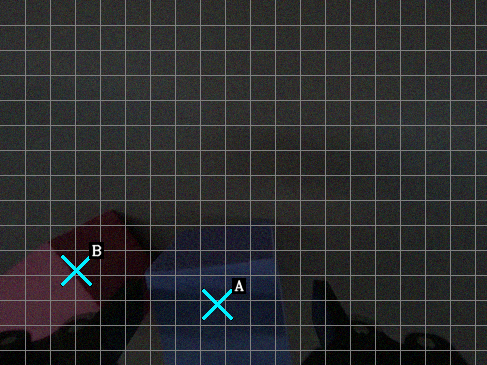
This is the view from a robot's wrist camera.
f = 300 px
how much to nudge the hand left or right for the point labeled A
0.3 cm to the left
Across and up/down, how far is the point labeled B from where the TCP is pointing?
6.9 cm to the left / 2.5 cm up
